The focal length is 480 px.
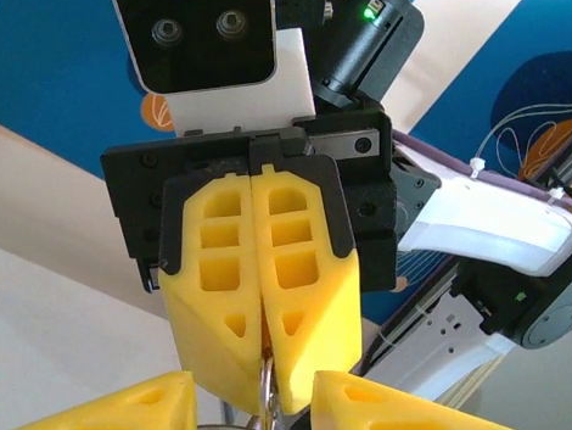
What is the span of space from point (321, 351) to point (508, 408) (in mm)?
2103

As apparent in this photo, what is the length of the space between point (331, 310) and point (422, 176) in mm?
192

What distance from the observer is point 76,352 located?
1.805ft

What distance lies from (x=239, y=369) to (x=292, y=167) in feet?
0.20

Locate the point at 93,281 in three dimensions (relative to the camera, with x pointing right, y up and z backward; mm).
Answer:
(-302, -105, -725)

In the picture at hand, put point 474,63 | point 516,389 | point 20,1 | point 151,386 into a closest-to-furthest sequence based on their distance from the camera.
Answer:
point 151,386 → point 20,1 → point 474,63 → point 516,389

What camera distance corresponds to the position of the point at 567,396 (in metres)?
1.93

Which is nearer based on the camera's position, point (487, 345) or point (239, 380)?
point (239, 380)

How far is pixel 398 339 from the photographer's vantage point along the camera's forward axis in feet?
2.90

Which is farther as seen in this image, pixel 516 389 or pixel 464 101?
pixel 516 389

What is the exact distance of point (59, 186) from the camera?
2.107ft

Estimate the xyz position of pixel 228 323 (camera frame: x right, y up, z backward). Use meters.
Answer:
(-0.014, -0.025, -0.110)

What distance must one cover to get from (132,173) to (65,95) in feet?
1.66

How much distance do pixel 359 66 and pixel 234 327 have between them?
0.525ft

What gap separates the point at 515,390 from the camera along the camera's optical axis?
1.85m

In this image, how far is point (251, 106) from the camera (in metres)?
0.17

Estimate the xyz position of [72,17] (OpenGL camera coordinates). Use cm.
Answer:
(-25.4, 23.5, -54.7)

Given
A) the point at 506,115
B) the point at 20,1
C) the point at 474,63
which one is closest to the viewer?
the point at 20,1

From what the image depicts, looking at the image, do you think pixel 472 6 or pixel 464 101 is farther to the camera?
pixel 464 101

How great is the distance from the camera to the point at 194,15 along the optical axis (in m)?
0.13

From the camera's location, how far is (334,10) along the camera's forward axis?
21.5 cm

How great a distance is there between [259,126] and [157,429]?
129 millimetres

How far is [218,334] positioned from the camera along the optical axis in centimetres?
10.7
